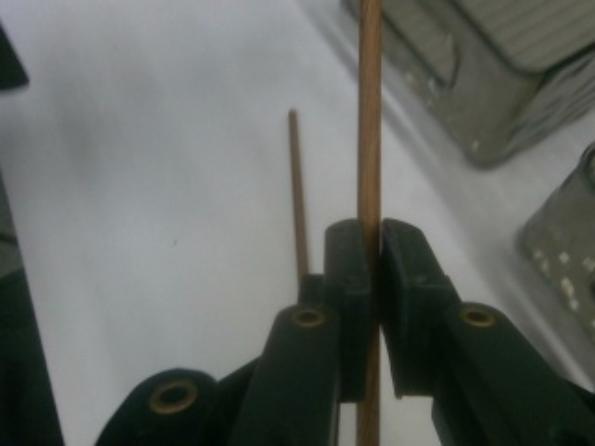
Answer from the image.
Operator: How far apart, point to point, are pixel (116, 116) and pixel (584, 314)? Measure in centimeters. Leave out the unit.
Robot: 27.3
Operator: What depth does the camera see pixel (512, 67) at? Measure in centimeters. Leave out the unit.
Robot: 13.3
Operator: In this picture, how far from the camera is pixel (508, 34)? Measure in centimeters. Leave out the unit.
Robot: 22.0
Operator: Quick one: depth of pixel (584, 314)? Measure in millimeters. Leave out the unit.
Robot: 159
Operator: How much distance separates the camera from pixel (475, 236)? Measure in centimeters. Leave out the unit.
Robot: 19.2
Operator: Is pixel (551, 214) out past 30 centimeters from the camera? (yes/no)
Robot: No.
